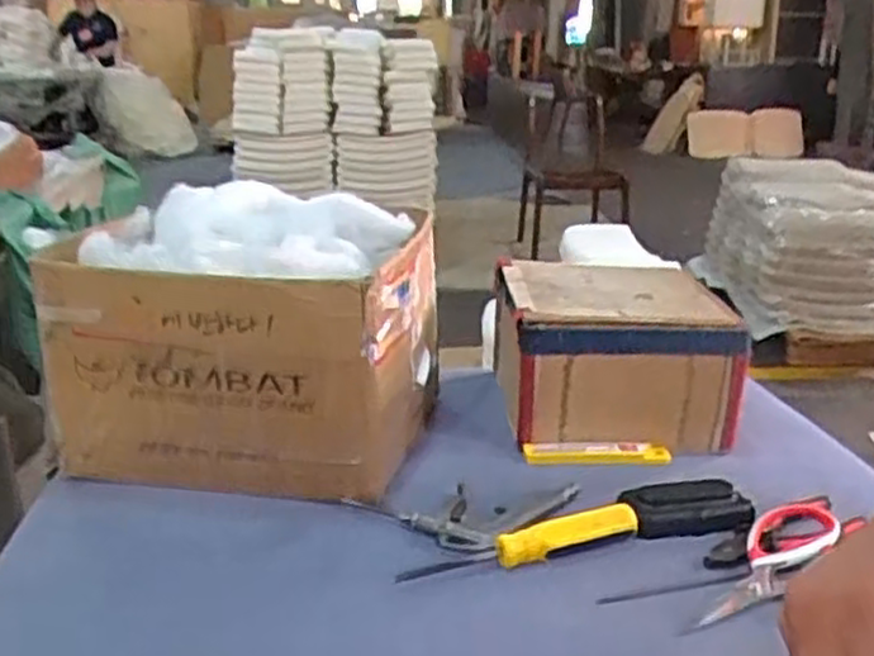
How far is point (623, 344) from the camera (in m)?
0.874
